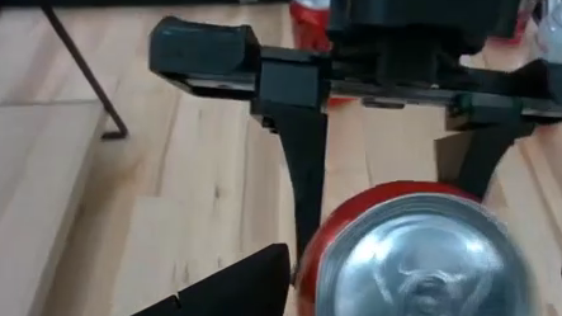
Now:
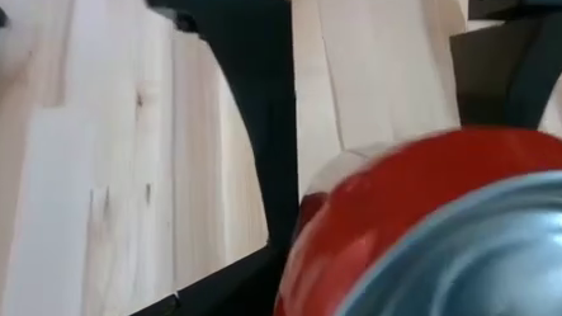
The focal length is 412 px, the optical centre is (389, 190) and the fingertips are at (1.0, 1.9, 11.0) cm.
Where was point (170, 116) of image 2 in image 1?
[240, 205]
